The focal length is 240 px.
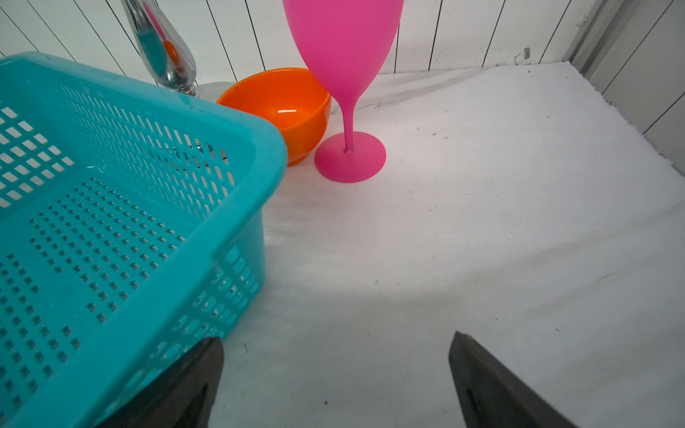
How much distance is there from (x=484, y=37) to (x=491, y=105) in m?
0.11

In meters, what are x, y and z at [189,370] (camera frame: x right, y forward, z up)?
(-0.047, 0.077, -0.047)

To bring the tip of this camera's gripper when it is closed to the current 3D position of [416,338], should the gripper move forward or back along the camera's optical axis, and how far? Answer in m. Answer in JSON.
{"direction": "forward", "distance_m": 0.057}

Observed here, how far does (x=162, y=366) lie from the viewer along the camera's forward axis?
0.397 feet

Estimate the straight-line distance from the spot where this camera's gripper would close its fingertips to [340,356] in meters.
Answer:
0.06

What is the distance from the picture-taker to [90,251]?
214mm

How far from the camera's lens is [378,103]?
324mm

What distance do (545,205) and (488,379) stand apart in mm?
191

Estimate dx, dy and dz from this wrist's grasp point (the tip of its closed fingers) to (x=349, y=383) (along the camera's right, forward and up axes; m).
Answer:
(0.008, 0.046, -0.042)

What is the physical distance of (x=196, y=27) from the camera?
357 millimetres

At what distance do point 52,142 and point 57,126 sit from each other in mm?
21

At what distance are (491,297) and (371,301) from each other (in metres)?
0.08

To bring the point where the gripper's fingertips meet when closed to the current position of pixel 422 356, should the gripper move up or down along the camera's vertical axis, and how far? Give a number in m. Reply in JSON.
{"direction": "down", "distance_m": 0.030}

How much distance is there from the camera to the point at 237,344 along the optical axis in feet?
0.52

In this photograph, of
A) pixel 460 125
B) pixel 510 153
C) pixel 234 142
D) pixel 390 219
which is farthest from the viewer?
pixel 460 125

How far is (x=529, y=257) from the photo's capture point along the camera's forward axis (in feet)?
0.58

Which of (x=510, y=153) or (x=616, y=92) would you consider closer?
(x=510, y=153)

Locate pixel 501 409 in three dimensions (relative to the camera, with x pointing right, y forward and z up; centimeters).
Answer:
(4.9, 7.0, -5.4)

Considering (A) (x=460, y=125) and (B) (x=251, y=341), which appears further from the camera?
(A) (x=460, y=125)

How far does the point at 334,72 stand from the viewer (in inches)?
6.74

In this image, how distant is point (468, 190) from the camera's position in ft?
0.72

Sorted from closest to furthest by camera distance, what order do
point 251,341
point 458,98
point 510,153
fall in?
point 251,341
point 510,153
point 458,98

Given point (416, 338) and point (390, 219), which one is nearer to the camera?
point (416, 338)

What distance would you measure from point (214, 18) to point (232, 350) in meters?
0.41

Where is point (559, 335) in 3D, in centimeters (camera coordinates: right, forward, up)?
(13.6, 14.6, -6.9)

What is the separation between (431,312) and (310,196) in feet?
0.46

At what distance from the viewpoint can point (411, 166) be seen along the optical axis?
0.806 ft
